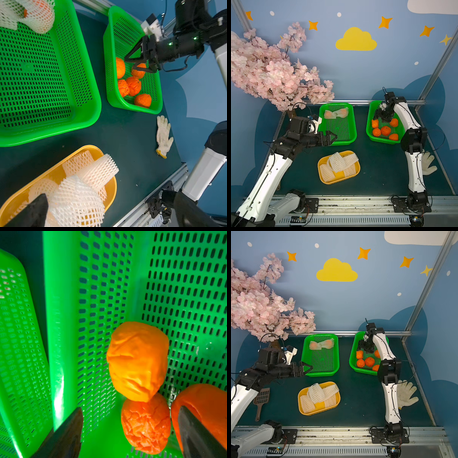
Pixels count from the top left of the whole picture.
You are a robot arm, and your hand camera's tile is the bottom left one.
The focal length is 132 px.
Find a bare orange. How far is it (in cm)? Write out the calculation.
Location: (146, 424)
Edge pixels: (123, 430), (170, 420)
Size in pixels = sqrt((170 - 123)^2 + (430 - 420)^2) = 48 px
True size ≈ 5.5 cm
Distance = focal length * true size / size in pixels = 132 * 5.5 / 48 = 15.1 cm
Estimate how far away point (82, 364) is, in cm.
12.1
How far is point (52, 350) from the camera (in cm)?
10.4
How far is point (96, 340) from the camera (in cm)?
12.8
